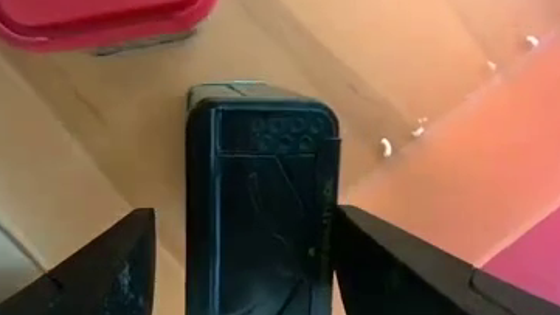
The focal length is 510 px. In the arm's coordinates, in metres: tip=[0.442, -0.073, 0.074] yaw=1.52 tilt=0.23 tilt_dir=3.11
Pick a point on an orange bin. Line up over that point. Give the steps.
Orange bin: at (458, 13)
Spot straight below the gripper: (256, 234)
Error right in the image ≈ 0.079 m
Error up in the image ≈ 0.058 m
Image right, in the arm's axes = (cos(yaw), sin(yaw)) = (cos(1.52), sin(1.52)) = (0.051, 0.999)
Image up, in the arm's axes = (-sin(yaw), cos(yaw)) = (-0.999, 0.051)
Move = error right × image right + error up × image up = 0.079 × (0.051, 0.999) + 0.058 × (-0.999, 0.051) = (-0.054, 0.082) m
Goal = tip + move = (0.442, -0.073) + (-0.054, 0.082) = (0.388, 0.009) m
Distance to move = √((-0.054)² + 0.082²) = 0.098 m
Lined up before moving (within 0.02 m)? 0.098 ≥ 0.02, so no
